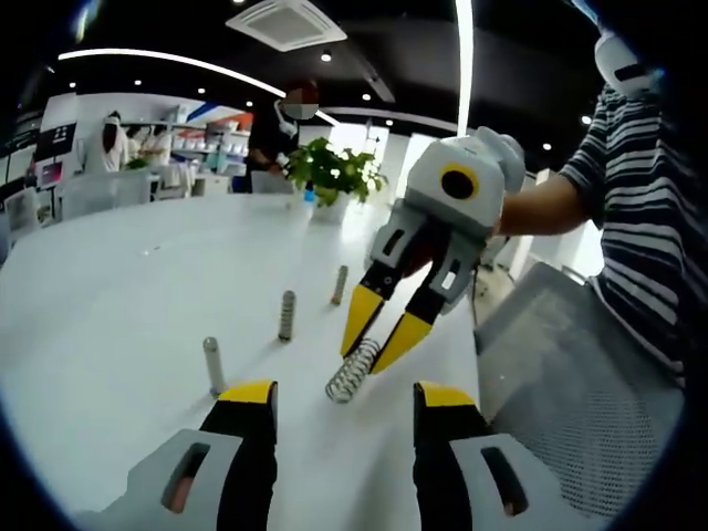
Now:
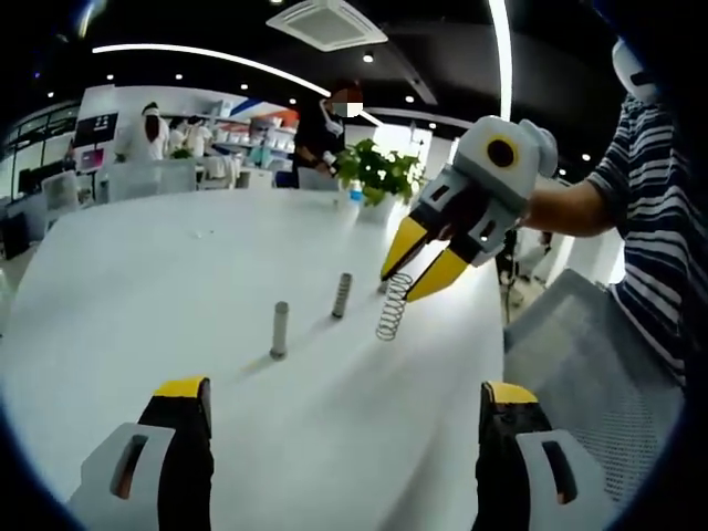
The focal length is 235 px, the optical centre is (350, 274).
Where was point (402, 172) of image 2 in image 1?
[356, 169]
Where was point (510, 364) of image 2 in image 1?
[484, 367]
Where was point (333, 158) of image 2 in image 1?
[286, 160]
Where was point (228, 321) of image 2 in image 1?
[170, 352]
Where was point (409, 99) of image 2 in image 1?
[366, 96]
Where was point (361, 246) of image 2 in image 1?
[314, 251]
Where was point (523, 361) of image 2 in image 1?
[497, 361]
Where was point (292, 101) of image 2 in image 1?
[249, 103]
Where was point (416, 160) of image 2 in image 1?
[372, 157]
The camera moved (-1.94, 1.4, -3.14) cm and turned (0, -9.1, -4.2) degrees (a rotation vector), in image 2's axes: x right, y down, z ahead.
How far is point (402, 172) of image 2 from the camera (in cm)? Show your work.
Same point in image 1: (356, 169)
Lens distortion: too large to triangulate
Estimated depth ≈ 82.6 cm
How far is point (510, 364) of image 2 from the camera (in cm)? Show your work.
Same point in image 1: (484, 367)
Lens distortion: too large to triangulate
Estimated depth ≈ 30.3 cm
